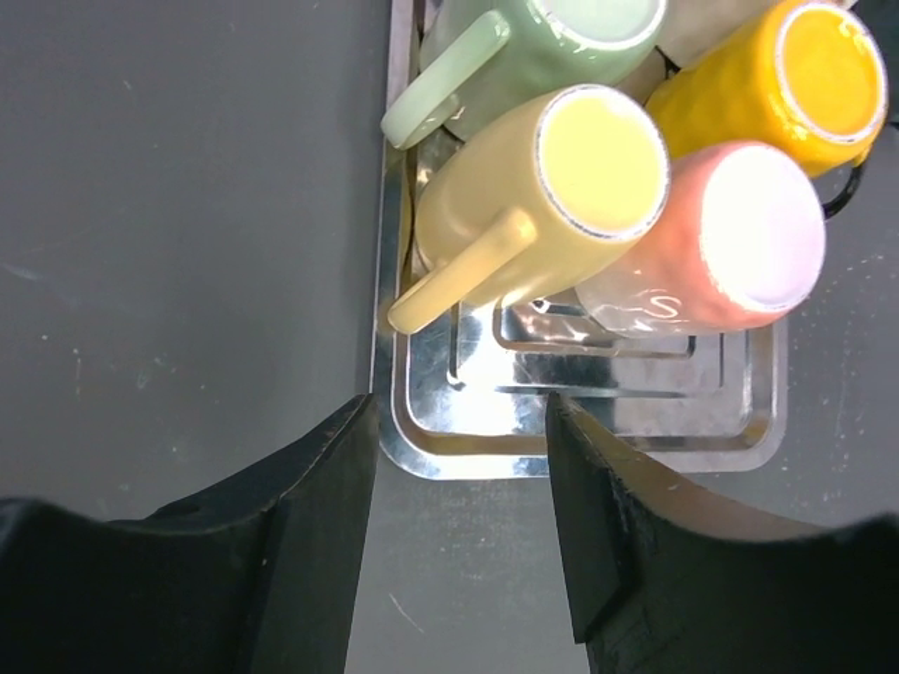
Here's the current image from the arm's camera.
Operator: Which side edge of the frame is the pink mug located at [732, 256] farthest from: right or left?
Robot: Left
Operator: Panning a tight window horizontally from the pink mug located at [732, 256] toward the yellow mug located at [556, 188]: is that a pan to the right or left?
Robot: Left
